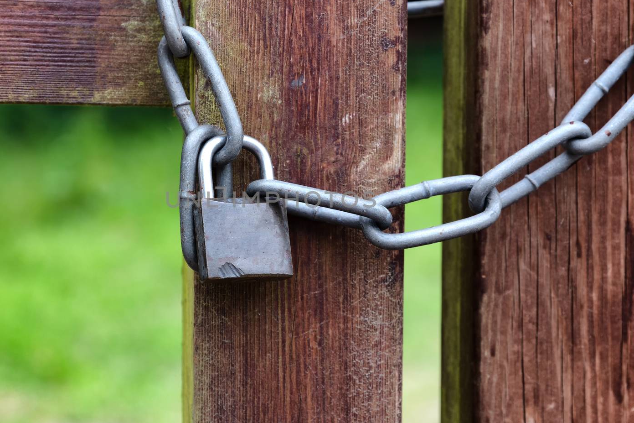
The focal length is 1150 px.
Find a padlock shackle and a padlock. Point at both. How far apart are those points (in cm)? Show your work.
Padlock shackle: pixel (212, 151), depth: about 49.5 cm
Padlock: pixel (240, 227), depth: about 48.9 cm
Gap across the image: about 3.5 cm
Depth gap = 49.5 - 48.9 = 0.6 cm
Total distance = sqrt(gap across the image^2 + depth gap^2) = sqrt(3.5^2 + 0.6^2) = 3.6 cm
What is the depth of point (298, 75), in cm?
52.5
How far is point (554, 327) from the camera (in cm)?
56.8
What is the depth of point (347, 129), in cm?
52.9
